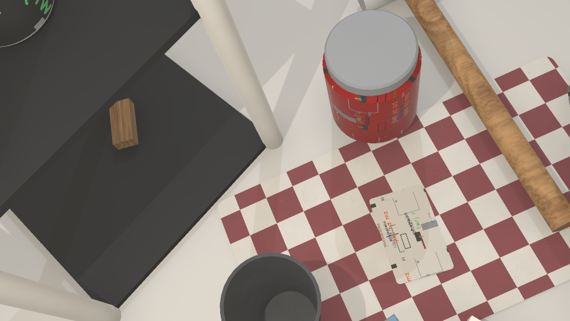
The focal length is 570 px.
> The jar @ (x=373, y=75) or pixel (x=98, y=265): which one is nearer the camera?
The jar @ (x=373, y=75).
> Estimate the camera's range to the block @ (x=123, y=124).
0.607 metres.
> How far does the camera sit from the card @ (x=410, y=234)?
0.533 metres.
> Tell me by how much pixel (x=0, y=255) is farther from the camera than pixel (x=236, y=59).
0.166 metres.
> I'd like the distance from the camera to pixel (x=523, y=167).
0.515 metres.
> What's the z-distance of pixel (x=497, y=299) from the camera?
0.499 metres.
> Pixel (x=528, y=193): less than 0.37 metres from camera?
No.
